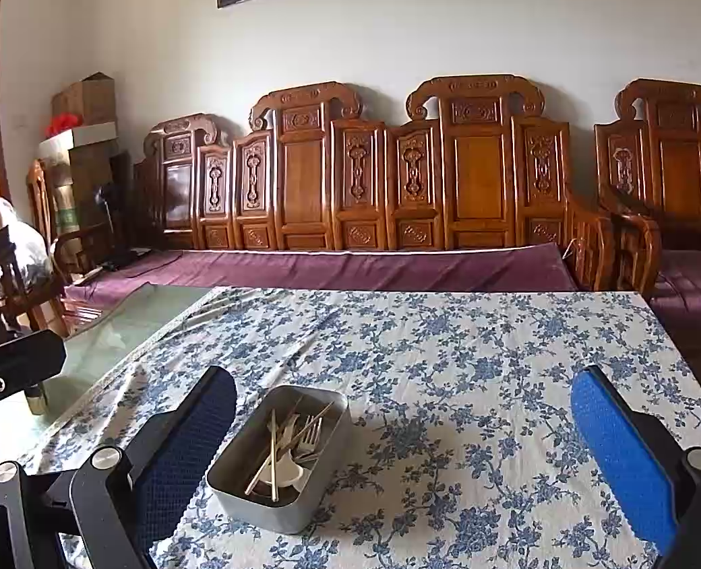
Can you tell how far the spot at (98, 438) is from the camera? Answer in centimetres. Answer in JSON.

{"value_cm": 55.3}

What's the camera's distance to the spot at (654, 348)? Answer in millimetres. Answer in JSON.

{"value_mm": 584}

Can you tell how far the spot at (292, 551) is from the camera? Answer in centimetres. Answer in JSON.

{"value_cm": 38.1}

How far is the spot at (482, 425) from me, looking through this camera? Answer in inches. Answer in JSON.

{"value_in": 20.6}

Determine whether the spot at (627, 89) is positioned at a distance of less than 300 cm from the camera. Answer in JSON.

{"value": true}

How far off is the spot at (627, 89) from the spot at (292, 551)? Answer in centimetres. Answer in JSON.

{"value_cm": 165.8}

